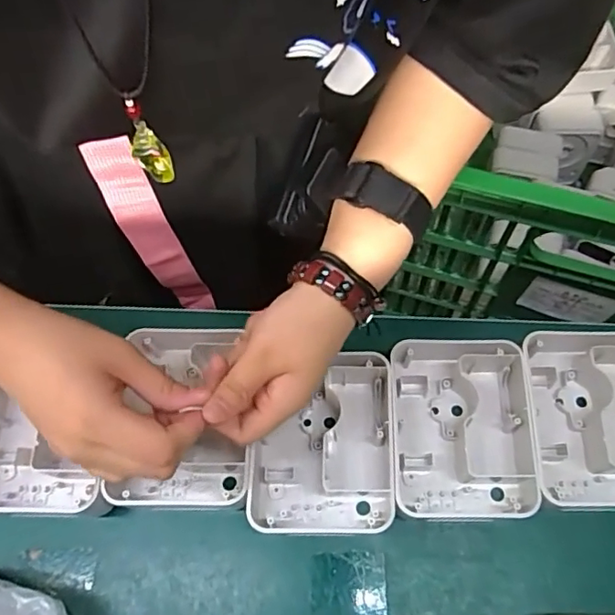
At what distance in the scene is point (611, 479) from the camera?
37.5 cm

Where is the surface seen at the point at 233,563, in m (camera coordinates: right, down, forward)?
(-0.052, 0.182, 0.377)

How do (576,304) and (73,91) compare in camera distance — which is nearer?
(73,91)

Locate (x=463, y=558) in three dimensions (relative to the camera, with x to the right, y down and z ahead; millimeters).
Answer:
(111, 179, 368)

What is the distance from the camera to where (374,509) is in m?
0.378

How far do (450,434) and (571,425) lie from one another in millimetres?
93

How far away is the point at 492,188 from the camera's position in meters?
0.441

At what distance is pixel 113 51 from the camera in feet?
0.728

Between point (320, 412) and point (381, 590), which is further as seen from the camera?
point (320, 412)

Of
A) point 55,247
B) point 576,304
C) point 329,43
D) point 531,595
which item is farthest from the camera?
point 576,304

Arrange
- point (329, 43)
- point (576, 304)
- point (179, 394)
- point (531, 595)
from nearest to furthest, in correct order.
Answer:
point (329, 43) < point (179, 394) < point (531, 595) < point (576, 304)

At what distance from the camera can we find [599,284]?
0.487 metres

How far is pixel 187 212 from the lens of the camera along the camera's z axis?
0.391 metres

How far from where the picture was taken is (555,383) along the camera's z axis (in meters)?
0.409

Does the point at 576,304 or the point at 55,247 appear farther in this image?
the point at 576,304

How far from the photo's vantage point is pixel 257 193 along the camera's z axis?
37.7 cm

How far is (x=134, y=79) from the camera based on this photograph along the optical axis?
233 millimetres

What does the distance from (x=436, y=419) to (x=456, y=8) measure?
0.872ft

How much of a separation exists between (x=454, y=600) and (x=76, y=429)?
270 millimetres

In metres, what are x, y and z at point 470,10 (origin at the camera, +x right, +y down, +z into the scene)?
(0.076, -0.137, 0.266)

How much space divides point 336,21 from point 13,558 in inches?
15.39

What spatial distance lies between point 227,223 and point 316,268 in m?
0.121

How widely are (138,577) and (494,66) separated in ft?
1.277
